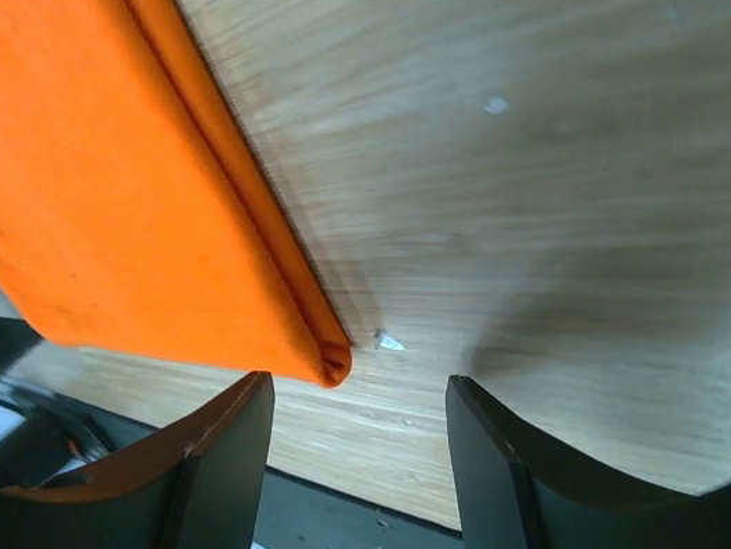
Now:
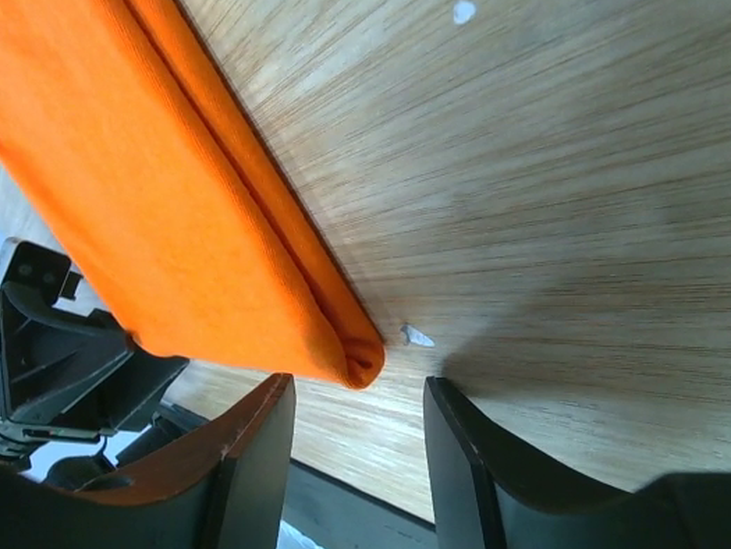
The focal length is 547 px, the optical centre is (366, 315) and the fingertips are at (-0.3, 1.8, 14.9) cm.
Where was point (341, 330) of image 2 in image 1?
[318, 335]
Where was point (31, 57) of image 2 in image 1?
out of view
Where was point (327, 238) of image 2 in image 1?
[310, 253]
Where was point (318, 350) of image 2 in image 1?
[296, 353]
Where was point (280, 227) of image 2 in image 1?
[269, 242]
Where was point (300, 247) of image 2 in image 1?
[286, 260]
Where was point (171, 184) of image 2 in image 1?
[142, 186]
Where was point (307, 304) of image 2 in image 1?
[289, 311]
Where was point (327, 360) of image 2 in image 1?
[305, 362]
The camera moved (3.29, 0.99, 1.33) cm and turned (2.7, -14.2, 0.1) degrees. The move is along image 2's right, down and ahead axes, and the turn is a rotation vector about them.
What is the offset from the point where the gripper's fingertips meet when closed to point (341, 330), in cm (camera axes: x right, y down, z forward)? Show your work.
Same point in image 1: (318, 335)
Lens distortion: small
With the camera's turn undone = (318, 335) rotated by (-2.7, 14.2, -0.1) degrees = (455, 361)
Parallax in x = 455 - 341 = 114 px
Pixels from centre = 455 - 366 = 89 px
Depth = (focal length * move right - pixels from centre * move ahead) / parallax = (547 * 3.29 - 89 * 1.33) / 114 = (1799.63 - 118.37) / 114 = 1681.26 / 114 = 14.7 cm
Right of the camera = (x - centre x) * depth / focal length = (341 - 366) * 14.7 / 547 = -0.7 cm
Down from the camera = (y - centre y) * depth / focal length = (330 - 315) * 14.7 / 547 = 0.4 cm
Offset = (right, down, depth) - fingertips = (-0.7, 0.4, 14.7) - (-0.3, 1.8, 14.9) = (-0.4, -1.4, -0.2) cm
If I closed now, would that point be between the fingertips? maybe
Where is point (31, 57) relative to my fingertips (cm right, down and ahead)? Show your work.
Same point in image 1: out of view, so can't triangulate
Estimated depth ≈ 18.3 cm
Right of the camera ≈ -11.4 cm
Down from the camera ≈ -8.7 cm
Offset = (right, down, depth) - fingertips = (-11.4, -8.7, 18.3) - (-0.3, 1.8, 14.9) = (-11.1, -10.5, 3.4) cm
If I closed now, would that point be between the fingertips? no
